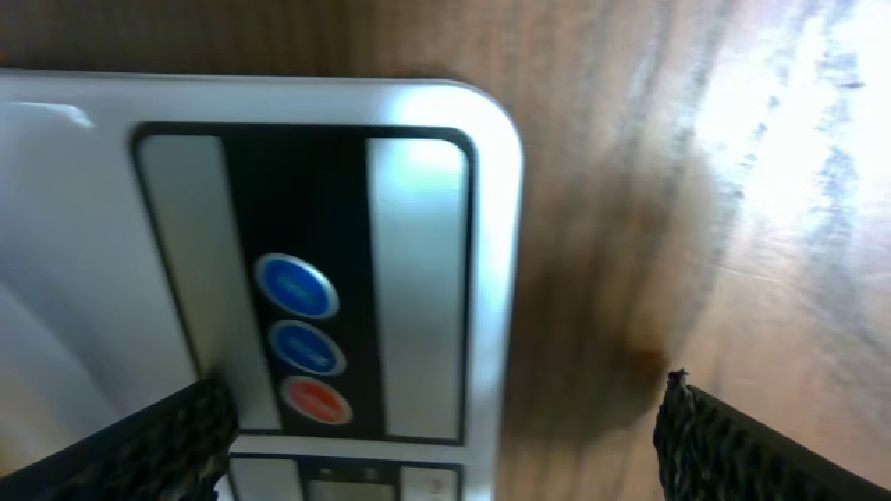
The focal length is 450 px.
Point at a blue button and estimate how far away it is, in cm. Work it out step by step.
Pixel: (295, 285)
Endpoints: (255, 265), (337, 307)
Size in pixels = √((337 − 255)² + (307 − 265)²) = 92 px
Real size ≈ 1.6 cm
Depth = focal length × real size / size in pixels = 450 × 1.6 / 92 = 7.8 cm
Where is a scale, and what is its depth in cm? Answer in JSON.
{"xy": [261, 223], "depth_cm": 7.6}
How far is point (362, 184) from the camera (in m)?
0.07
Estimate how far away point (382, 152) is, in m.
0.07
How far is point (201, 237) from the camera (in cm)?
7.8
